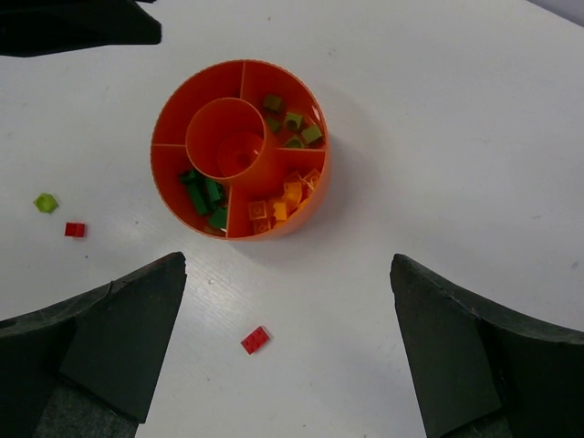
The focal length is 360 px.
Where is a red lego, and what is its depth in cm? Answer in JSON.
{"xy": [258, 338], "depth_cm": 35.8}
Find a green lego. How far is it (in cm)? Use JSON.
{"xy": [46, 203], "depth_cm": 40.8}
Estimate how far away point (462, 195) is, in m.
0.349
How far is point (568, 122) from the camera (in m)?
0.341
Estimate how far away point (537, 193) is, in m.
0.339
